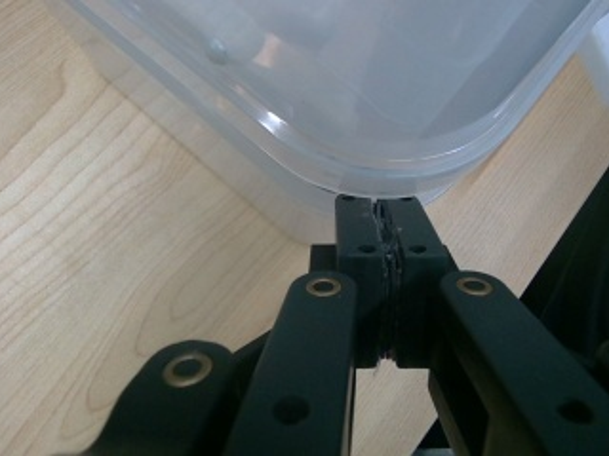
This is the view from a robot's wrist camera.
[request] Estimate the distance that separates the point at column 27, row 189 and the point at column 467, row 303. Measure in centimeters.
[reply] That's roughly 21.2cm.
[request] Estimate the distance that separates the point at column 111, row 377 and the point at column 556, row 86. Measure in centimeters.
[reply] That's roughly 28.6cm.
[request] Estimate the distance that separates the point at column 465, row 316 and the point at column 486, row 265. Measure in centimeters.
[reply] That's roughly 16.2cm.
